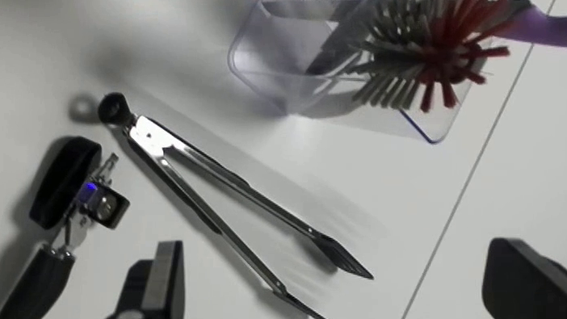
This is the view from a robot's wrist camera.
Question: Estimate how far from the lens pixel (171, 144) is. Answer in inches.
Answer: around 17.1 in

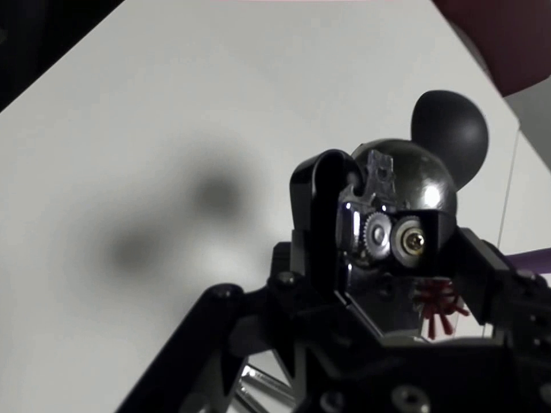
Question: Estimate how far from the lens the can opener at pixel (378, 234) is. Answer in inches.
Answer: around 6.3 in

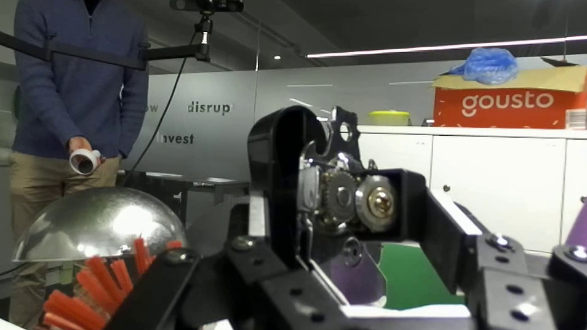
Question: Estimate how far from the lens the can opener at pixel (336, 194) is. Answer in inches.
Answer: around 6.4 in

